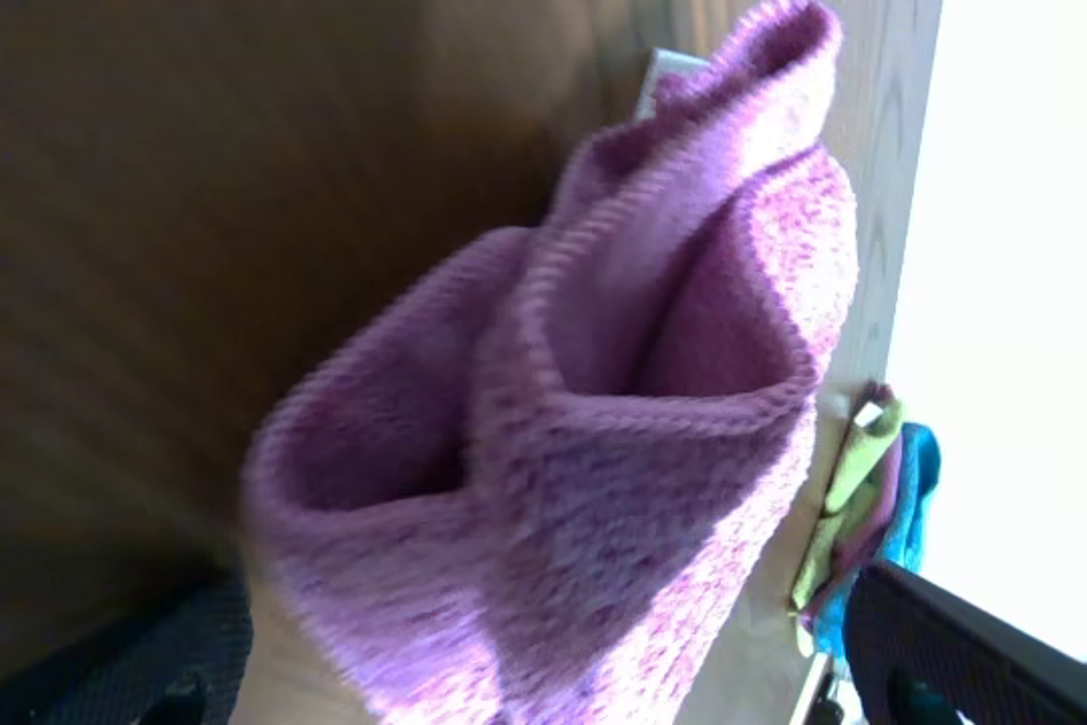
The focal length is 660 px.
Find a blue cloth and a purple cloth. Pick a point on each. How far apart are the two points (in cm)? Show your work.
Blue cloth: at (918, 472), depth ≈ 59.1 cm
Purple cloth: at (524, 470), depth ≈ 7.4 cm
Offset across the image ≈ 36.4 cm
Depth offset = 59.1 − 7.4 = 51.7 cm
Distance = √(offset across the image² + depth offset²) = √(36.4² + 51.7²) = 63.2 cm
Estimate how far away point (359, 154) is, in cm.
9.3
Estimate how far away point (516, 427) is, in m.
0.072
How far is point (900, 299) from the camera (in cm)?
62.7
